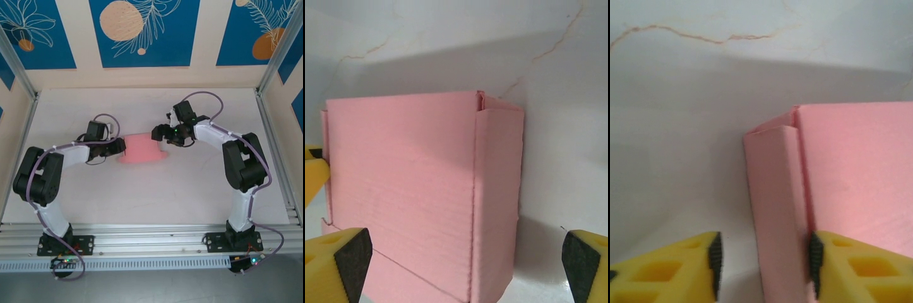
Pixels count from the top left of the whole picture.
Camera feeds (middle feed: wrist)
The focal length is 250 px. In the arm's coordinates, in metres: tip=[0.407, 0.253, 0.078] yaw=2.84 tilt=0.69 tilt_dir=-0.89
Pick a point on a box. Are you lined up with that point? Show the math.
Box: at (401, 202)
Going straight down, the gripper lands at: (527, 199)
Error right in the picture ≈ -0.060 m
Error up in the picture ≈ -0.002 m
Picture right, in the arm's axes = (cos(yaw), sin(yaw)) = (cos(2.84), sin(2.84)) = (-0.955, 0.297)
Picture up, in the arm's axes = (-sin(yaw), cos(yaw)) = (-0.297, -0.955)
Move = error right × picture right + error up × picture up = -0.060 × (-0.955, 0.297) + (-0.002) × (-0.297, -0.955) = (0.058, -0.016) m
Target = tip + move = (0.407, 0.253) + (0.058, -0.016) = (0.465, 0.237) m
Length of the move = √(0.058² + (-0.016)²) = 0.060 m
Lined up (within 0.02 m)? 0.060 ≥ 0.02, so no
